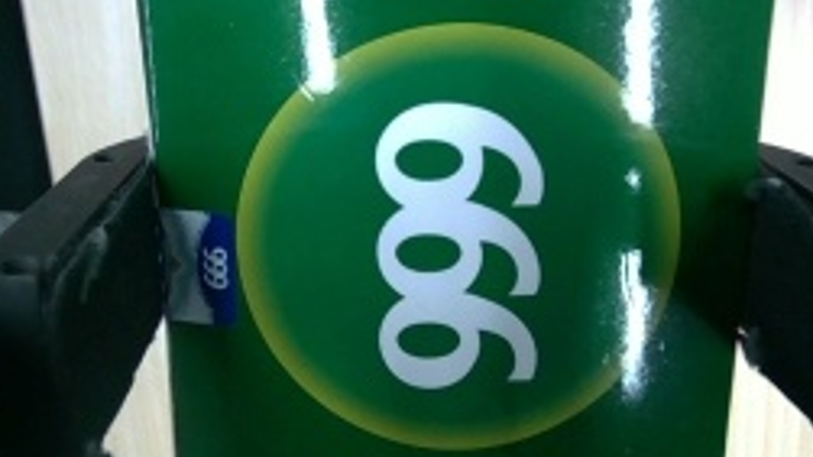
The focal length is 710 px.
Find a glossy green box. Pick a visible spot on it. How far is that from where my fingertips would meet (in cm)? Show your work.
Where the fingertips would meet: at (433, 167), depth ≈ 11.2 cm
Glossy green box: at (458, 59), depth ≈ 7.9 cm
Forward = object depth - fingertip depth = 7.9 - 11.2 = -3.3 cm
Right of the fingertips ≈ 0.0 cm
Down from the fingertips ≈ -1.4 cm
Total distance = sqrt(forward^2 + right^2 + down^2) = sqrt((-3.3)^2 + 0.0^2 + (-1.4)^2) = 3.6 cm
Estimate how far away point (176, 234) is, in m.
0.09
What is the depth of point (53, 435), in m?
0.07
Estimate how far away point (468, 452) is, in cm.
8.8
